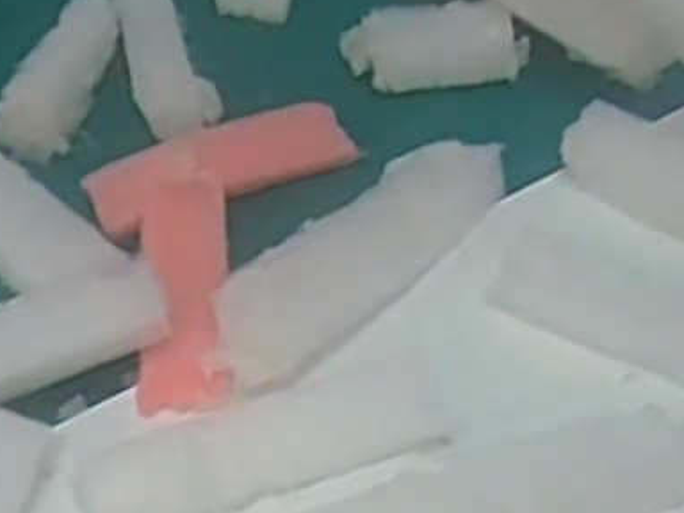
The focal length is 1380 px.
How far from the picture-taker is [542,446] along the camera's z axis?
1.355 ft

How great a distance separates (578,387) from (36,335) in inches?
6.67

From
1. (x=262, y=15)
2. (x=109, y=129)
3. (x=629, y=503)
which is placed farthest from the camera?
(x=262, y=15)

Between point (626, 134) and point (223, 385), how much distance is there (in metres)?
0.170

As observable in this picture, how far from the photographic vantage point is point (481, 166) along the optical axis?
480mm

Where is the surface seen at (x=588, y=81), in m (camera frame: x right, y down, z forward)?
(0.096, -0.069, 0.536)

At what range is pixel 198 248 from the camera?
17.78 inches

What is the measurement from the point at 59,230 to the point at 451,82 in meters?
0.161

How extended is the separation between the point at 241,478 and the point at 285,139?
0.477 ft

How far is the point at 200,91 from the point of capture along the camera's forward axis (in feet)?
1.676

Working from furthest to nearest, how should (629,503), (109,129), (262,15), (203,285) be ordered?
(262,15)
(109,129)
(203,285)
(629,503)

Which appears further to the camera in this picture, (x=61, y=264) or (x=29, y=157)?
(x=29, y=157)

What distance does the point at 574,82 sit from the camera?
1.760 feet

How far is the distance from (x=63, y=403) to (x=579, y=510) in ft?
0.531

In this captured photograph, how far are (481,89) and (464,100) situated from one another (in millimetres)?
10

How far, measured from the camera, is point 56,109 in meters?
0.496

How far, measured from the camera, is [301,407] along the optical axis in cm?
41.9

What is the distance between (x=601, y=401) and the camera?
1.398ft

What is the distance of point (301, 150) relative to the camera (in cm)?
49.8

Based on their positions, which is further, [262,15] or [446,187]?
[262,15]

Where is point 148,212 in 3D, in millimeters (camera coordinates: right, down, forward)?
(-65, -15, 467)

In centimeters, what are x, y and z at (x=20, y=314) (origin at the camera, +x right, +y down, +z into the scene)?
(-10.1, 1.8, 43.9)
